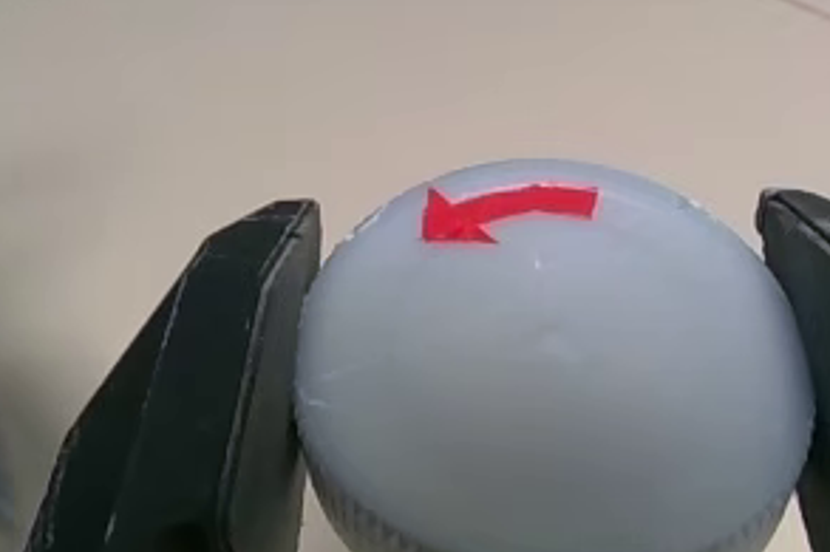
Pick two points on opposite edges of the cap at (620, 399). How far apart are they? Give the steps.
Real size: about 4.9 cm
Edges: (296, 399), (811, 399)
Size in the image = 811 - 296 = 515 px
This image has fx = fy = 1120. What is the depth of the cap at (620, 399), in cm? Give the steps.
Distance from the camera = focal length * real size / size in the image = 1120 * 4.9 / 515 = 10.7 cm
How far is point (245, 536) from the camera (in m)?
0.085
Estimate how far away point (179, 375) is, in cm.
9.4
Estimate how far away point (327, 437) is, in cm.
10.4
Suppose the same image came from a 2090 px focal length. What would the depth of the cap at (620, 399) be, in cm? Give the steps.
Distance from the camera = focal length * real size / size in the image = 2090 * 4.9 / 515 = 19.9 cm
